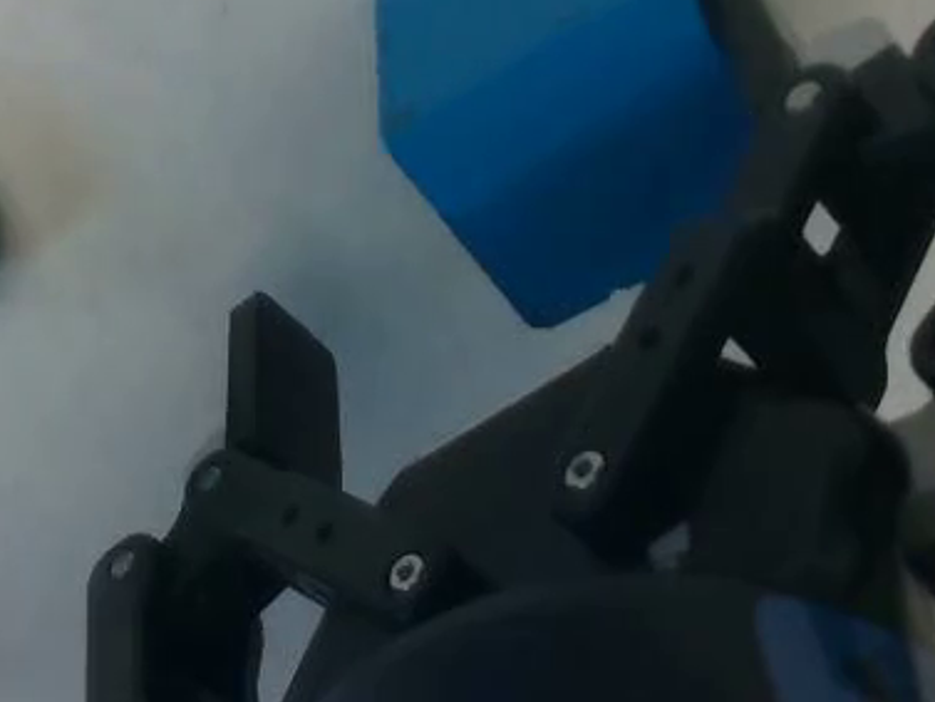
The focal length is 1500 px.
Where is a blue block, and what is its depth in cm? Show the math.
Location: (564, 110)
Edge pixels: (412, 180), (701, 10)
Span in the image = √((701 - 412)² + (180 - 10)²) = 335 px
Actual span ≈ 4.6 cm
Distance = focal length × actual span / span in the image = 1500 × 4.6 / 335 = 20.6 cm
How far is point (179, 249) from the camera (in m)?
0.305
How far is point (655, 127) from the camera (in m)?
0.213
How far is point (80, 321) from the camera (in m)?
0.318
